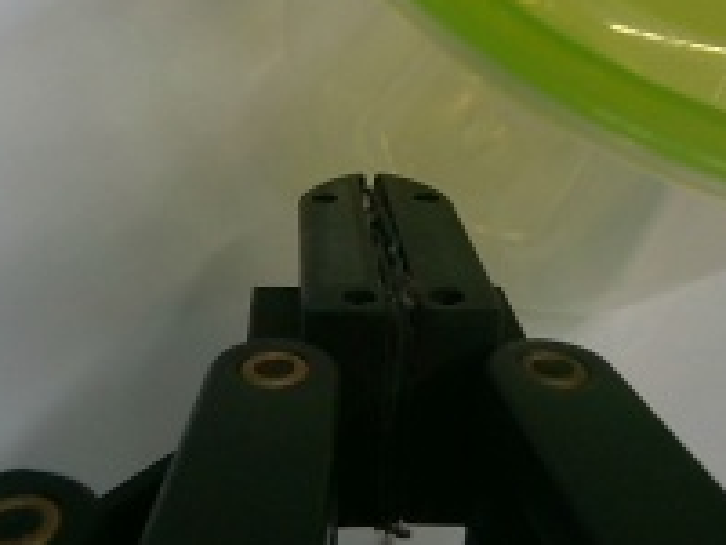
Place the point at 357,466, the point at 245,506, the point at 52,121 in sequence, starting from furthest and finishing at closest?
the point at 52,121
the point at 357,466
the point at 245,506

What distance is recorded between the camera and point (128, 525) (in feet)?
0.203

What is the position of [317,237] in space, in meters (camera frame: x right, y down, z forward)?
(-0.005, -0.004, 0.091)

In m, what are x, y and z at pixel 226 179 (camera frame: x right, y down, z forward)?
(-0.024, -0.016, 0.135)

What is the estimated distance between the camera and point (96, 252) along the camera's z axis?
0.410ft

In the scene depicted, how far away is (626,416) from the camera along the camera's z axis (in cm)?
6.8

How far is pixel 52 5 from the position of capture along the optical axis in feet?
0.463

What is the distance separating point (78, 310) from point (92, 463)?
0.93 inches

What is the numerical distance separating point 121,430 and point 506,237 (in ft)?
0.234

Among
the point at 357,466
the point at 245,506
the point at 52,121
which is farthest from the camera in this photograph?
the point at 52,121

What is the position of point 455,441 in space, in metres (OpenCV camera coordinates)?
(0.009, 0.017, 0.081)

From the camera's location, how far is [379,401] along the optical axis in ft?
0.259

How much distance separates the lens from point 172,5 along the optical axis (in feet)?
0.482

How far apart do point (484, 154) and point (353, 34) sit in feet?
0.113

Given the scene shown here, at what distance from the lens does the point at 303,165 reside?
0.447 ft

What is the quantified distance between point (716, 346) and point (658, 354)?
0.012 metres

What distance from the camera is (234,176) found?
0.446ft

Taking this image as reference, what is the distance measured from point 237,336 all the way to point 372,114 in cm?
4.8

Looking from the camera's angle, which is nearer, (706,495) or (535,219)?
(706,495)

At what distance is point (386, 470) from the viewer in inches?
3.17

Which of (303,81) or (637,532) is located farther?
(303,81)

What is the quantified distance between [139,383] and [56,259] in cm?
2.5
